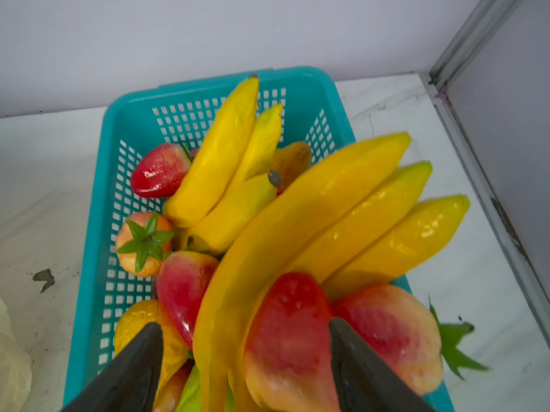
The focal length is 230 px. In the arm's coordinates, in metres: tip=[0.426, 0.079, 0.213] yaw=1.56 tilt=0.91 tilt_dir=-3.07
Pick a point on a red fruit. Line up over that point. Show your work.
Red fruit: at (288, 338)
Going straight down, the gripper lands at: (248, 326)
Offset right in the picture ~ 0.022 m
Offset up in the picture ~ -0.005 m
Picture right, in the arm's axes = (cos(yaw), sin(yaw)) = (cos(1.56), sin(1.56)) = (0.011, 1.000)
Picture up, in the arm's axes = (-sin(yaw), cos(yaw)) = (-1.000, 0.011)
Move = offset right * picture right + offset up * picture up = 0.022 * (0.011, 1.000) + (-0.005) * (-1.000, 0.011) = (0.005, 0.022) m
Target = tip + move = (0.426, 0.079) + (0.005, 0.022) = (0.431, 0.101) m
Distance to move = sqrt(0.005**2 + 0.022**2) = 0.023 m
Lined up already (within 0.02 m)? 0.023 >= 0.02, so no
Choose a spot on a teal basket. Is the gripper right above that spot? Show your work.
Teal basket: at (138, 106)
Going straight down, the gripper lands at: (248, 326)
Offset right in the picture ~ -0.130 m
Offset up in the picture ~ 0.216 m
Picture right, in the arm's axes = (cos(yaw), sin(yaw)) = (cos(1.56), sin(1.56)) = (0.011, 1.000)
Picture up, in the arm's axes = (-sin(yaw), cos(yaw)) = (-1.000, 0.011)
Move = offset right * picture right + offset up * picture up = -0.130 * (0.011, 1.000) + 0.216 * (-1.000, 0.011) = (-0.217, -0.128) m
Target = tip + move = (0.426, 0.079) + (-0.217, -0.128) = (0.209, -0.049) m
Distance to move = sqrt((-0.217)**2 + (-0.128)**2) = 0.252 m
Lined up (within 0.02 m)? 0.252 >= 0.02, so no
